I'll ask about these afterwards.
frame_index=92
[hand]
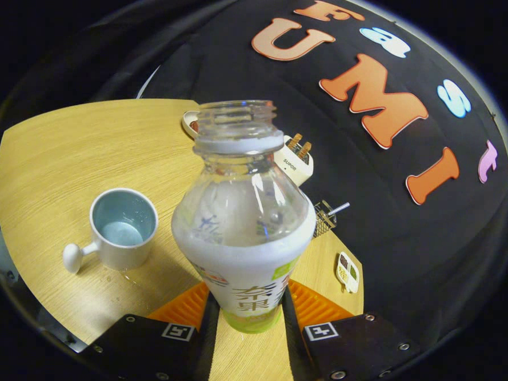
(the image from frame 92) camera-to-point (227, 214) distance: 6.5 centimetres.
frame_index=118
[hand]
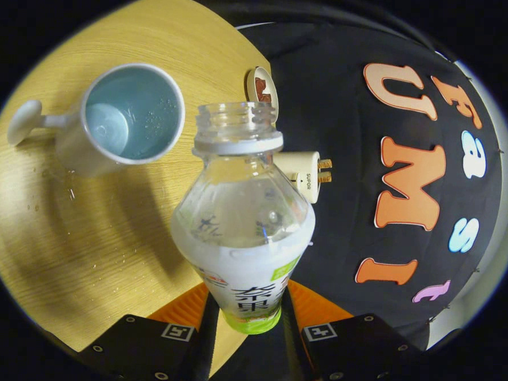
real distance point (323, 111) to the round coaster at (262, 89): 26.5 centimetres.
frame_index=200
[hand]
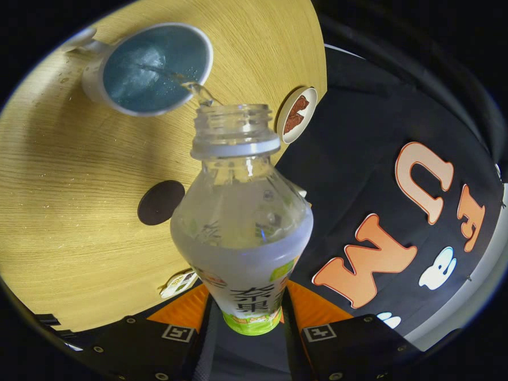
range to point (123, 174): 24.1 centimetres.
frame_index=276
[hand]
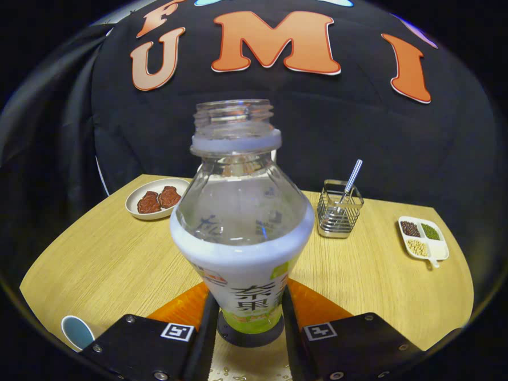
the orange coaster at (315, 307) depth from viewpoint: 8.9 centimetres.
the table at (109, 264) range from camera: 27.3 centimetres.
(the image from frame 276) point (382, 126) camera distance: 38.9 centimetres.
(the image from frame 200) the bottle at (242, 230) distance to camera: 6.4 centimetres.
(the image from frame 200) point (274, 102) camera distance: 42.1 centimetres.
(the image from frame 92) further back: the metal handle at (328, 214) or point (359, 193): Point (359, 193).
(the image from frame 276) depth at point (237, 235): 6.3 centimetres.
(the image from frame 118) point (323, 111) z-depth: 62.1 centimetres.
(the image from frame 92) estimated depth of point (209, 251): 6.2 centimetres.
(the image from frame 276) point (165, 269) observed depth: 28.0 centimetres.
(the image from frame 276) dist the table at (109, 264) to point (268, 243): 40.2 centimetres.
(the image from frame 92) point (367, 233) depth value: 66.2 centimetres.
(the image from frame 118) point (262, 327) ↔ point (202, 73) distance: 47.9 centimetres.
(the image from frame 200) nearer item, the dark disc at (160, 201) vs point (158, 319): Point (158, 319).
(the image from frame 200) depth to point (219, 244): 6.3 centimetres.
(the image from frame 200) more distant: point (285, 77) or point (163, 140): Point (285, 77).
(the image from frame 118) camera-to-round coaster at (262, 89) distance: 50.5 centimetres.
